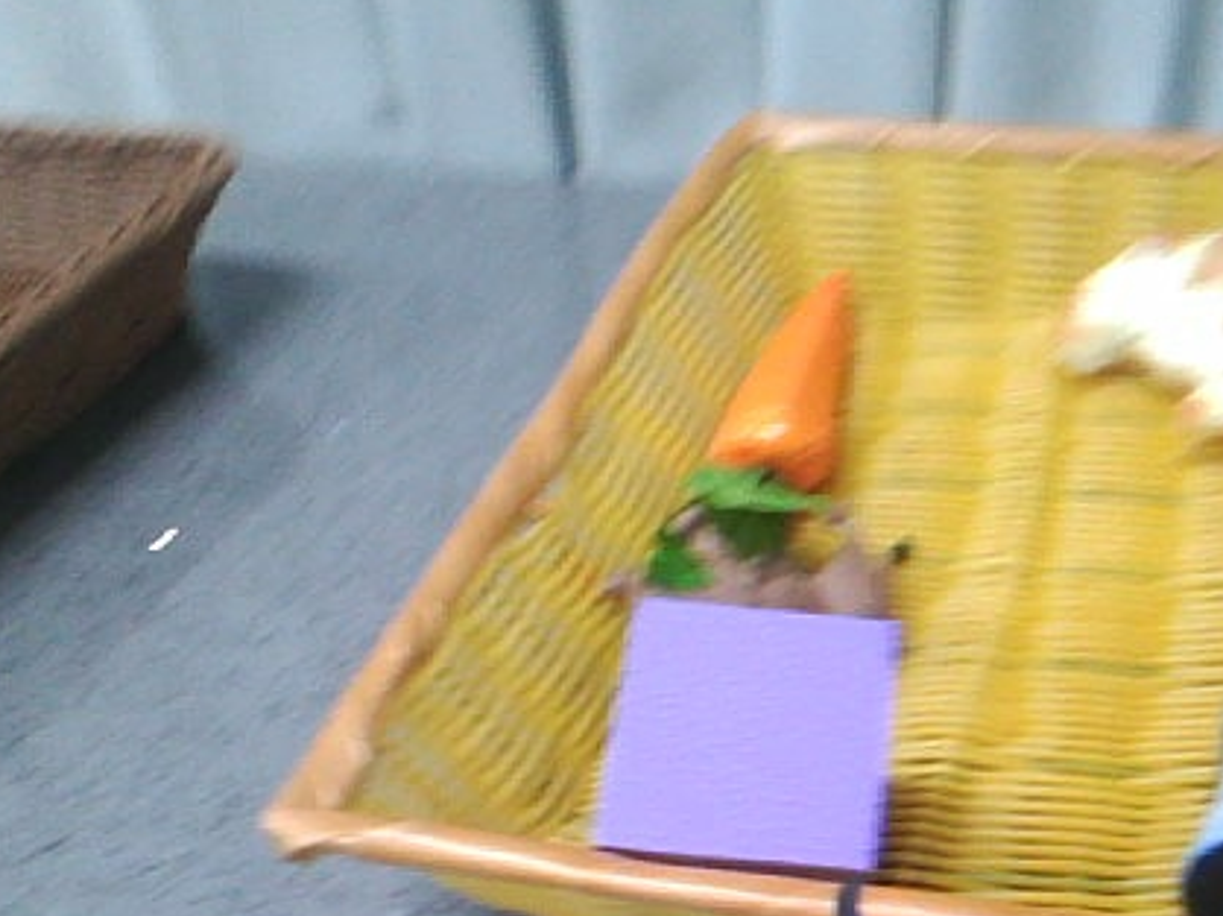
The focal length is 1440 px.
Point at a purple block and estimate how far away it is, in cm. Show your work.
Pixel: (753, 718)
Edge pixels: (614, 722), (888, 750)
Span in the image = √((888 − 614)² + (750 − 722)²) = 275 px
Real span ≈ 6.0 cm
Depth = focal length × real span ÷ span in the image = 1440 × 6.0 ÷ 275 = 31.4 cm
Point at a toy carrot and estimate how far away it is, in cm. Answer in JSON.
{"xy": [779, 425], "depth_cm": 47.4}
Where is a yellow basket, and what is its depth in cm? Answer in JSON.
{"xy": [1104, 572], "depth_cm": 47.4}
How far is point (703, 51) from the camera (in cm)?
71.6
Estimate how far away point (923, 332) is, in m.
0.583
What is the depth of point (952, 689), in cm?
42.2
